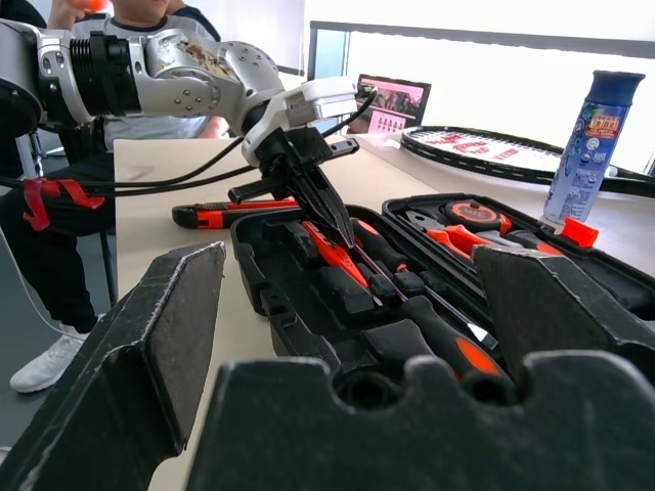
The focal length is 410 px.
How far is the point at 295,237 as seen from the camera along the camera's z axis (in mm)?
327

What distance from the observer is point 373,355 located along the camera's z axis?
22.8cm

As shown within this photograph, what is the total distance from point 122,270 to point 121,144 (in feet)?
1.212

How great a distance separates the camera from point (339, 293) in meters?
0.271

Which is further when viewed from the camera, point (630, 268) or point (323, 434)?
point (630, 268)

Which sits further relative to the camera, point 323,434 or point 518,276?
point 518,276

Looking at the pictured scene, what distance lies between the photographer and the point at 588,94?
0.402m

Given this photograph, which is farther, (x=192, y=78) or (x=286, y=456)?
(x=192, y=78)

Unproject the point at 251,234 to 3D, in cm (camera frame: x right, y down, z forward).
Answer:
(-5.9, -0.4, 33.8)

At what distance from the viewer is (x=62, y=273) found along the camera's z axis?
1.097 m

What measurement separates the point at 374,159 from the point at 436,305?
1.419ft

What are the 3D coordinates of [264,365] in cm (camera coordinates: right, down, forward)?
(-0.7, 1.6, 5.0)

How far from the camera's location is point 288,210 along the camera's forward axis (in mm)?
351

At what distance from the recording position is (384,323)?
0.865 feet

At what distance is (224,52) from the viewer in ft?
1.049

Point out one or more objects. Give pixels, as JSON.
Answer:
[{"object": "person", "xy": [154, 11]}]

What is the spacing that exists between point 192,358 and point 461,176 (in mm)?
579

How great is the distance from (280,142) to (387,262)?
120 millimetres
